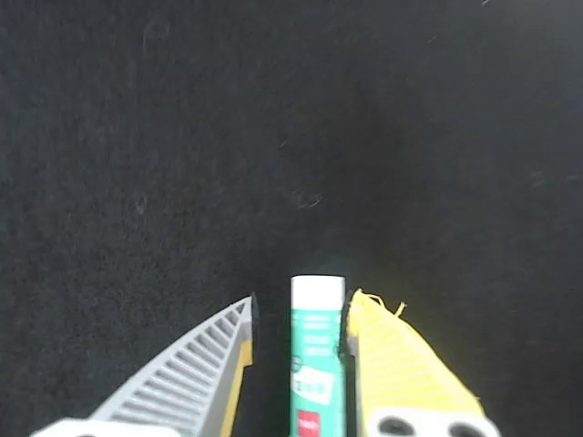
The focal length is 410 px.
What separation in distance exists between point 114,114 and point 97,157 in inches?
0.70

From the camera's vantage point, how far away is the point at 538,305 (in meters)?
0.203

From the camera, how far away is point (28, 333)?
0.457ft

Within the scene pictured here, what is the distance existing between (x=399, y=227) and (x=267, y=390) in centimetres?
8.9

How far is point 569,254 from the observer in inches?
8.39

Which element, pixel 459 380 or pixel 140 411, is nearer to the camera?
pixel 140 411

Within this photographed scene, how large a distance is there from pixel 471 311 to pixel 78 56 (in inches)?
7.76

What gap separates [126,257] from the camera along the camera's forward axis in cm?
15.2

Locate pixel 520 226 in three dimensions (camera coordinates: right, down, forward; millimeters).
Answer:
(118, 6, 206)

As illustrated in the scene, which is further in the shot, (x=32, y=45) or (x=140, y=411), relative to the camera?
(x=32, y=45)

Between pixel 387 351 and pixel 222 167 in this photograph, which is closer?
pixel 387 351

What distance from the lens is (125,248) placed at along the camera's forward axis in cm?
15.3

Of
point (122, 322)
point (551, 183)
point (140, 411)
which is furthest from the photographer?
point (551, 183)

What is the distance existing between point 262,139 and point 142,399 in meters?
0.114

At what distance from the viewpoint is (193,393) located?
89 millimetres

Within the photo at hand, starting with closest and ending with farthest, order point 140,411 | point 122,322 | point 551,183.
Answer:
1. point 140,411
2. point 122,322
3. point 551,183

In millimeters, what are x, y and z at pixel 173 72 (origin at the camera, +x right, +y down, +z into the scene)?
(-43, -57, 167)

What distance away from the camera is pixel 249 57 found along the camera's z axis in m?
0.177

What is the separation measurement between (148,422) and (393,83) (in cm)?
17.4

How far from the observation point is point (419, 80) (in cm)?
20.1

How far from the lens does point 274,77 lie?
17.9 centimetres

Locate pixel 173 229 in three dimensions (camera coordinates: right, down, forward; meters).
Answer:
(-0.041, 0.006, 0.158)

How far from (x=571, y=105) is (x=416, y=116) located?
101 mm
